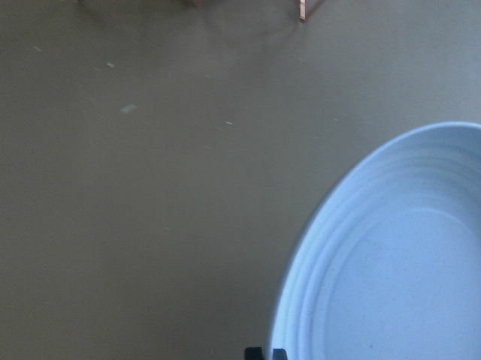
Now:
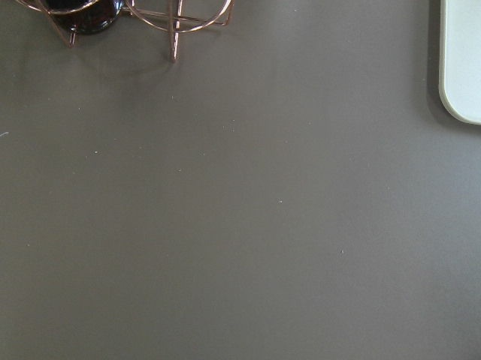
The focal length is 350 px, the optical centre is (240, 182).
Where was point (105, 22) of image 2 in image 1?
out of view
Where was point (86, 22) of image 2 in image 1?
out of view
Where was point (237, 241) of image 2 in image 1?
hidden
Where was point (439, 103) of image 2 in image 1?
out of view
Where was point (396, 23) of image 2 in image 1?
out of view
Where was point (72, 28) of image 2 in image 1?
out of view
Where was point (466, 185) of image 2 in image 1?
out of view
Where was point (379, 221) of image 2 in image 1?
out of view
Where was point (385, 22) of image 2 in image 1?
out of view
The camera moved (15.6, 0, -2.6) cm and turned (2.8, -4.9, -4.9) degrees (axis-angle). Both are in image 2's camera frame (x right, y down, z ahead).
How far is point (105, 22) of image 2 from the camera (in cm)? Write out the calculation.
In image 1: out of view, so can't triangulate
Depth ≈ 30.0 cm
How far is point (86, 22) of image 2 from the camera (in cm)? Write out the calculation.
In image 1: out of view, so can't triangulate
Depth ≈ 28.6 cm
